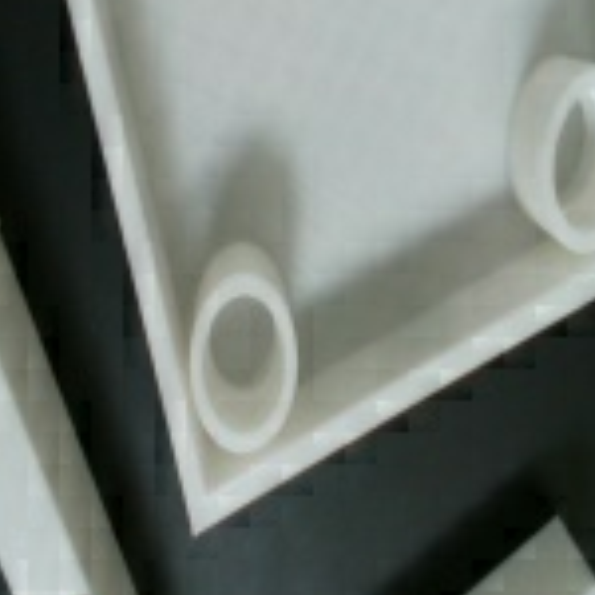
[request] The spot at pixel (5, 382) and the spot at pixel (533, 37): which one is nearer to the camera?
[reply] spot at pixel (5, 382)
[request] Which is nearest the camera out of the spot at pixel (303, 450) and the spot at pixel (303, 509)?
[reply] spot at pixel (303, 450)
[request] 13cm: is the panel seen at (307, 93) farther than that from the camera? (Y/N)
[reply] Y
